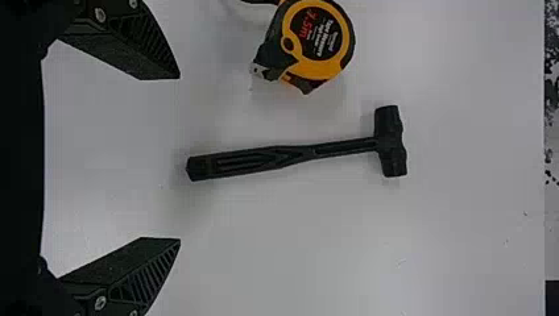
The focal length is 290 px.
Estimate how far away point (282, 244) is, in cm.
26.1
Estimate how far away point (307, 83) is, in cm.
23.9
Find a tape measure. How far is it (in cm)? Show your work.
Location: (305, 50)
Edge pixels: (260, 47), (353, 47)
Size in pixels = 353 - 260 = 93 px
Real size ≈ 8.0 cm
Distance from the camera = focal length * real size / size in pixels = 290 * 8.0 / 93 = 24.9 cm
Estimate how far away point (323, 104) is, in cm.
27.9
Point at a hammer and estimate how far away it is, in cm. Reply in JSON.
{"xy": [224, 165], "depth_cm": 23.5}
